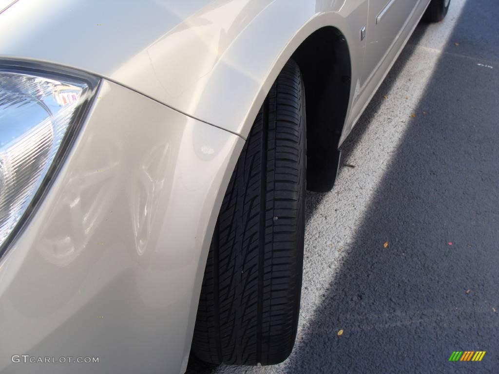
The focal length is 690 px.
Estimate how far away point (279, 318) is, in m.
1.619
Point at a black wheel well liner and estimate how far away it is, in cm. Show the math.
Position in the image: (325, 102)
Edge pixels: (321, 191), (326, 26)
Size in the image = sqrt((326 - 321)**2 + (191 - 26)**2) = 165 px
Actual size ~ 48.0 cm
Distance = focal length * actual size / size in the image = 690 * 48.0 / 165 = 200.7 cm
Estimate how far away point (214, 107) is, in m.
1.360
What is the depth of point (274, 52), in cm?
146.8
